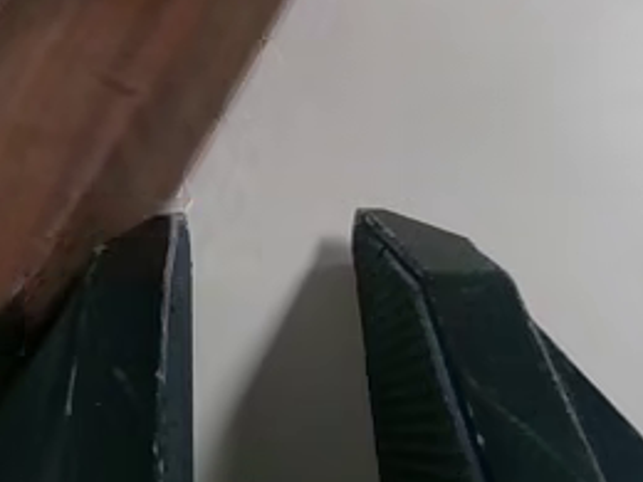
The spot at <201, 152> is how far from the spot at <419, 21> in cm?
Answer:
distance from the spot at <419, 21> to the spot at <201, 152> is roughly 3.4cm
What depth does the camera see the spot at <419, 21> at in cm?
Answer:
In camera coordinates, the spot at <419, 21> has a depth of 12.7cm.
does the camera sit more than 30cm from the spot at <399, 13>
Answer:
no
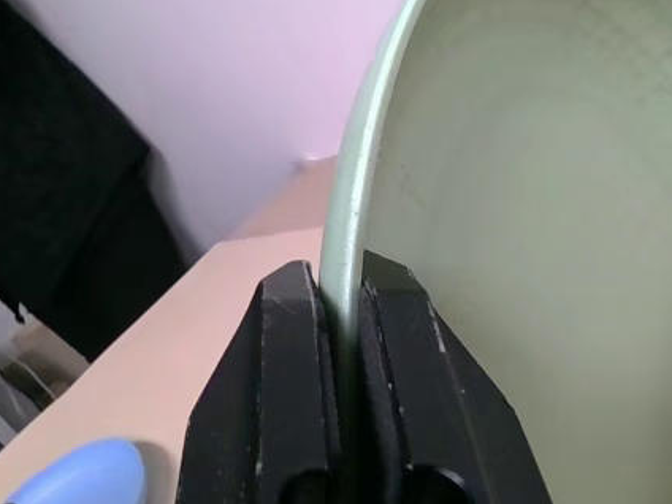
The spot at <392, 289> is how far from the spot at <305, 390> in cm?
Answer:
distance from the spot at <305, 390> to the spot at <392, 289> is roughly 1.9cm
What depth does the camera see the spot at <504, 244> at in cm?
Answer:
In camera coordinates, the spot at <504, 244> has a depth of 13.8cm.
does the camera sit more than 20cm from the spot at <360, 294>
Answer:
no
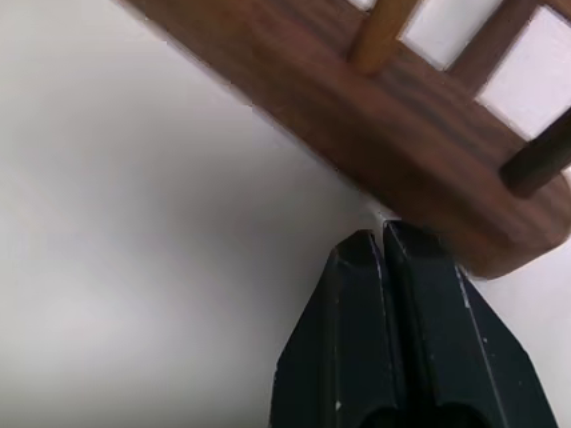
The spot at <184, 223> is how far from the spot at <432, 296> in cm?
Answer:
distance from the spot at <432, 296> to the spot at <184, 223> is roughly 5.3cm
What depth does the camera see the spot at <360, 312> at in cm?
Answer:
In camera coordinates, the spot at <360, 312> has a depth of 6.8cm.
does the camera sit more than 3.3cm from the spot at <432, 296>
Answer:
yes
